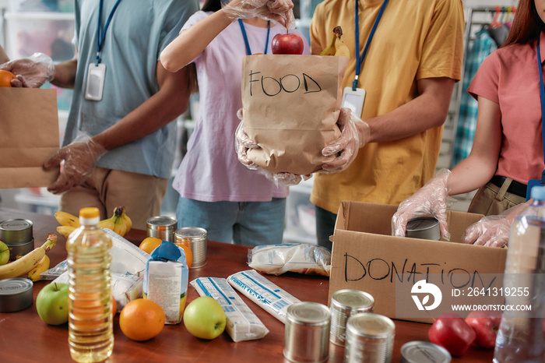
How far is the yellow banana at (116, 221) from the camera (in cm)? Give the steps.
Edges: (101, 228), (124, 207)
Real size ≈ 9.4 cm
Apparent size = √((124 - 101)² + (228 - 207)²) = 31 px
Focal length ≈ 440 px
Depth = focal length · real size / apparent size = 440 · 9.4 / 31 = 133.4 cm
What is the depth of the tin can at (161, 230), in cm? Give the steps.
Edges: (146, 228), (177, 228)
Real size ≈ 8.7 cm
Apparent size = 177 - 146 = 31 px
Depth = focal length · real size / apparent size = 440 · 8.7 / 31 = 123.5 cm
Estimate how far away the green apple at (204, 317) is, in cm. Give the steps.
Edges: (205, 295), (205, 339)
Real size ≈ 8.3 cm
Apparent size = 339 - 295 = 44 px
Depth = focal length · real size / apparent size = 440 · 8.3 / 44 = 83.0 cm
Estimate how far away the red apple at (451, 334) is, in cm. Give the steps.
Edges: (434, 322), (470, 346)
Real size ≈ 8.1 cm
Apparent size = √((470 - 434)² + (346 - 322)²) = 43 px
Depth = focal length · real size / apparent size = 440 · 8.1 / 43 = 82.9 cm
